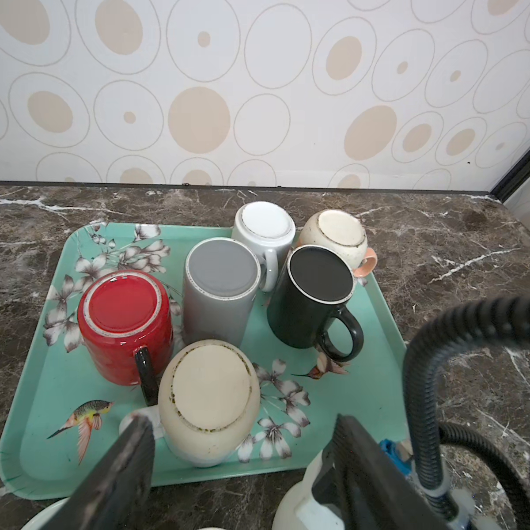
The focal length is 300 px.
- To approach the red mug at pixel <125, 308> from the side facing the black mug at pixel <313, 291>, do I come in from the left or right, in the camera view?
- Right
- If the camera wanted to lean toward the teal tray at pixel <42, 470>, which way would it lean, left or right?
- Left
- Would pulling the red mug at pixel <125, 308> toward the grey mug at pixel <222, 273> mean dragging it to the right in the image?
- Yes
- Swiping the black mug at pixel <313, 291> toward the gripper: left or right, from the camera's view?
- Left
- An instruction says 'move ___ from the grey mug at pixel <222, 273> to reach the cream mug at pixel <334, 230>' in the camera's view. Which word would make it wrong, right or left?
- Left
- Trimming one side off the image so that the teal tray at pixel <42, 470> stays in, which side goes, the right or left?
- Right
